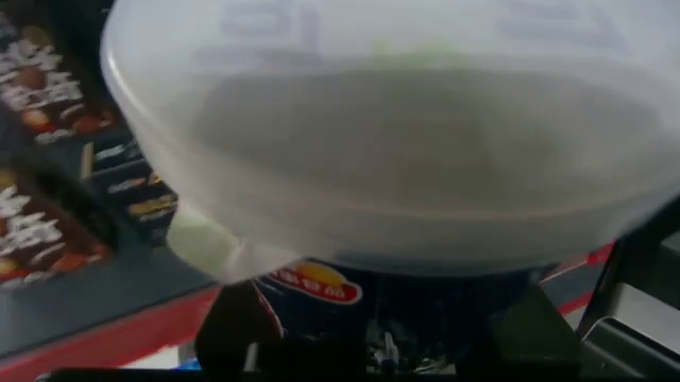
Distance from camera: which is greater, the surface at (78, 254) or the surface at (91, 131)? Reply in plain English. The surface at (91, 131) is deeper.
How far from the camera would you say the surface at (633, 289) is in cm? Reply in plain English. The depth is 39.3 cm.
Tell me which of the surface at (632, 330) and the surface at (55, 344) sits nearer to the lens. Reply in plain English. The surface at (55, 344), by the look of it.
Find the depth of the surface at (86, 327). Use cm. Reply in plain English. I'd say 28.1 cm.
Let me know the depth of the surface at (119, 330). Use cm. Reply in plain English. Approximately 28.9 cm.
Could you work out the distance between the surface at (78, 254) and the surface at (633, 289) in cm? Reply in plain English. It comes to 56.1 cm.
